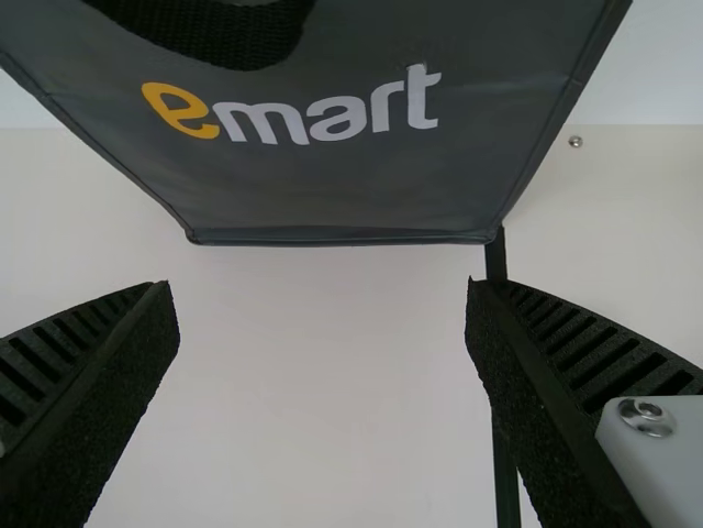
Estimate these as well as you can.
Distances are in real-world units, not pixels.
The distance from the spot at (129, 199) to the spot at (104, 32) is 0.297 m.
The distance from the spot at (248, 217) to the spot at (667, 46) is 0.364 m.
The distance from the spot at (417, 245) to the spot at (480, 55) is 0.230 m.
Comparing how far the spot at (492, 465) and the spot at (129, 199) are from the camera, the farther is the spot at (129, 199).
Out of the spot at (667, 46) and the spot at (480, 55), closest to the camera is the spot at (480, 55).
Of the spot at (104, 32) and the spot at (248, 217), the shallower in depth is the spot at (104, 32).
